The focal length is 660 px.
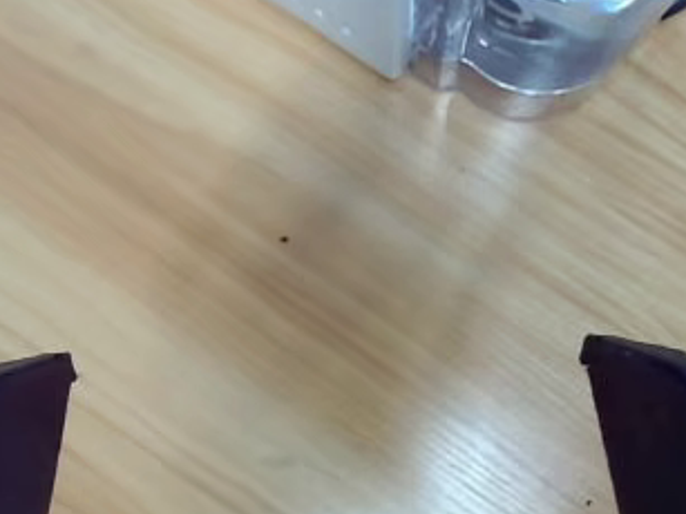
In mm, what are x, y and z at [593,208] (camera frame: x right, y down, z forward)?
(96, -18, 267)

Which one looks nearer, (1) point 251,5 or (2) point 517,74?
(2) point 517,74

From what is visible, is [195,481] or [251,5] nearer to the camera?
[195,481]

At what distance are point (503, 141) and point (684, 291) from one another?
90 mm

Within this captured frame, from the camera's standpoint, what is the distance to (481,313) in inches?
10.44

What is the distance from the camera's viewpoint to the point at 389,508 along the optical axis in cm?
25.7

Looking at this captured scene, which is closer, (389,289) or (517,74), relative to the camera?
(517,74)

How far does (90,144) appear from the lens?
0.29m

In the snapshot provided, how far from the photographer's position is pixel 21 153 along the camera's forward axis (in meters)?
0.29

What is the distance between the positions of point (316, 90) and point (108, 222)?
10.0 centimetres

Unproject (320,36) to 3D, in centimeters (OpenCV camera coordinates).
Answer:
(-0.9, -8.5, 28.5)

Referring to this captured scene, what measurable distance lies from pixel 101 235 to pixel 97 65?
0.226 feet

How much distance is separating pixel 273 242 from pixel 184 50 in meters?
0.09

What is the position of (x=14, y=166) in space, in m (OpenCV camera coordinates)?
(-0.138, -0.037, 0.288)

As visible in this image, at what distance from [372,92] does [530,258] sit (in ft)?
0.30

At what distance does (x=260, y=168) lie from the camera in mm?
280

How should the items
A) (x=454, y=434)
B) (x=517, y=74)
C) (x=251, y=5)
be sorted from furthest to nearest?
(x=251, y=5) → (x=454, y=434) → (x=517, y=74)

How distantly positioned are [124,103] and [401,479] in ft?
0.63

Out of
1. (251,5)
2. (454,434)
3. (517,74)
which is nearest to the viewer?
(517,74)

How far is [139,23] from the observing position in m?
0.29

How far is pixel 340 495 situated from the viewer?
0.851ft

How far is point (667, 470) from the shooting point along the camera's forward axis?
93 millimetres

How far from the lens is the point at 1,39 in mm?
296
